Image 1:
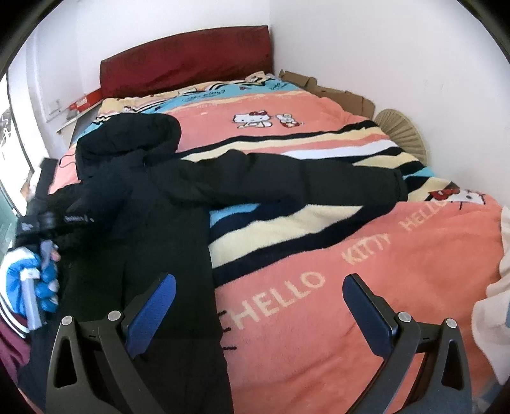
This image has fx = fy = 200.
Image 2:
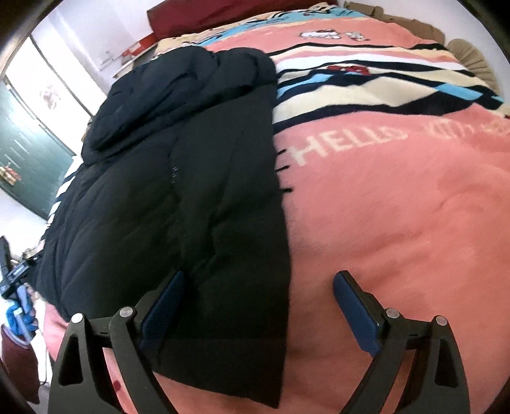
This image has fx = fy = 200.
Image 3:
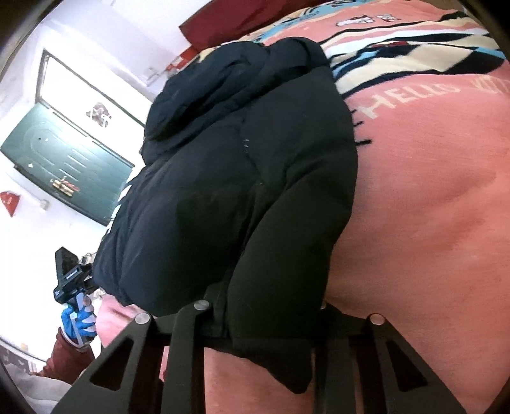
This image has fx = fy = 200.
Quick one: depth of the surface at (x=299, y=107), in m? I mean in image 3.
0.140 metres
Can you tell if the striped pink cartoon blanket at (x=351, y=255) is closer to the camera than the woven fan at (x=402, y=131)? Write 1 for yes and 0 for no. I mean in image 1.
1
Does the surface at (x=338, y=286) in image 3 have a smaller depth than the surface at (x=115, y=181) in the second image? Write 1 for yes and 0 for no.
1
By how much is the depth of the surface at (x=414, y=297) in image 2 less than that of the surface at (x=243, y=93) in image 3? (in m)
0.142 metres
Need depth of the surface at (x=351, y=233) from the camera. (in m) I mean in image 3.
0.098 metres
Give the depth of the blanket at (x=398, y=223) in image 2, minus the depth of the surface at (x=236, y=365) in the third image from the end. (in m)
-0.045 metres
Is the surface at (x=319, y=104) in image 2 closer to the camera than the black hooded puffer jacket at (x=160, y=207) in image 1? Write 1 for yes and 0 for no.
1
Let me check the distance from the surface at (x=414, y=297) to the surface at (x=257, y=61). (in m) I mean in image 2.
0.328 metres
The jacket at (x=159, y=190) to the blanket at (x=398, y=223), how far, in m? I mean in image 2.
0.180 metres
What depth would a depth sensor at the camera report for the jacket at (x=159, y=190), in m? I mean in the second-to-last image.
0.151 metres
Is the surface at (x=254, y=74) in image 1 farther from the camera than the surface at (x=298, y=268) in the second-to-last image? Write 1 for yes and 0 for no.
1
